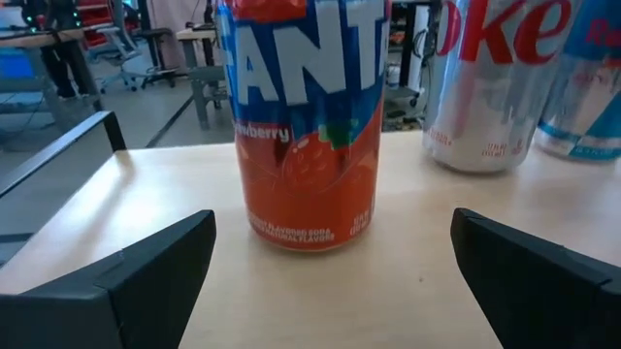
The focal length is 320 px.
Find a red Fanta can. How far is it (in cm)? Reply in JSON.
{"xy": [306, 120], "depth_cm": 11.3}
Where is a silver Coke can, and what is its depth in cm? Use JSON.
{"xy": [499, 82], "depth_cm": 16.7}
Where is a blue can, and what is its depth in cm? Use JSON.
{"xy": [587, 79], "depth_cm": 19.0}
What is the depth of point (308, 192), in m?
0.128
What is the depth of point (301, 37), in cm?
10.0
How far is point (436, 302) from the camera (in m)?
0.128
